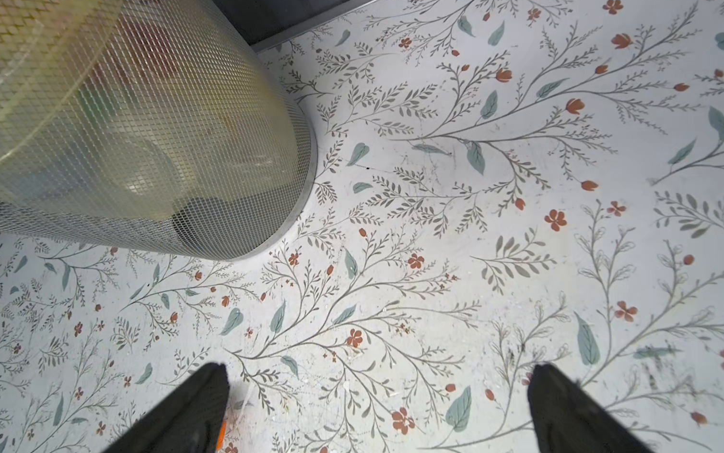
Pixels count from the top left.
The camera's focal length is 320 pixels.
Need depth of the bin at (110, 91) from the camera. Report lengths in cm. 18.3 cm
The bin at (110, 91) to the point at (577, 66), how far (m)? 0.374 m
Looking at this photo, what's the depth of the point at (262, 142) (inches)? 12.0 in
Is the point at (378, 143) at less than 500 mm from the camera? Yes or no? yes
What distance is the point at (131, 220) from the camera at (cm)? 25.6 cm
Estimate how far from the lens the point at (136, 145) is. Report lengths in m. 0.212 m
